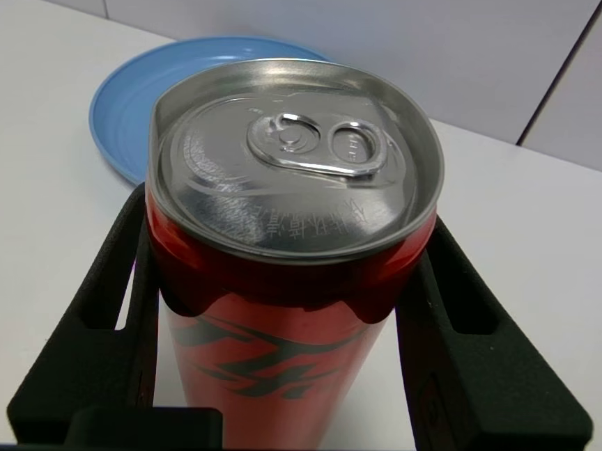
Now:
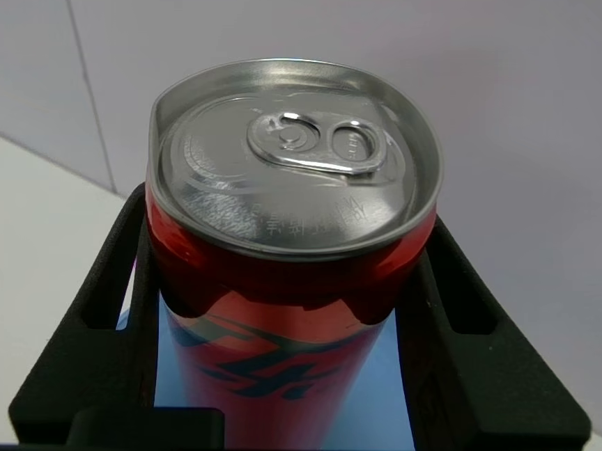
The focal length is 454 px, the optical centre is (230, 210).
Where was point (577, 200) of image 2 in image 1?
out of view
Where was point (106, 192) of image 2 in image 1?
[99, 22]
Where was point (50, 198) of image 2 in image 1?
[52, 27]
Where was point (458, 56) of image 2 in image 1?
out of view
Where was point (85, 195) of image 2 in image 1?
[81, 25]
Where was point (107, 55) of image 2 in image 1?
out of view
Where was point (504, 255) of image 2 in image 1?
out of view
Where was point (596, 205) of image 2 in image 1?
out of view
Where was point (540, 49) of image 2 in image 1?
out of view
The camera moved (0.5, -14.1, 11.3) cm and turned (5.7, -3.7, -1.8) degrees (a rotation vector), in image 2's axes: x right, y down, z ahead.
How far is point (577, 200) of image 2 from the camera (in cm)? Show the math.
Same point in image 1: out of view, so can't triangulate
Estimated depth: about 17.8 cm
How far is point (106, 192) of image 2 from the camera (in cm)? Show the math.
Same point in image 1: (99, 22)
Lens distortion: small
Corrected for the turn = (99, 22) rotated by (-5.7, 3.7, 1.8) degrees = (139, 72)
Parallax in y = 72 - 192 = -120 px
Pixels from centre = 72 - 210 = -138 px
Depth = (focal length * move down - pixels from centre * move ahead) / parallax = (454 * (-14.1) - (-138) * 11.3) / (-120) = (-6401.4 - (-1559.4)) / (-120) = -4842 / (-120) = 40.4 cm
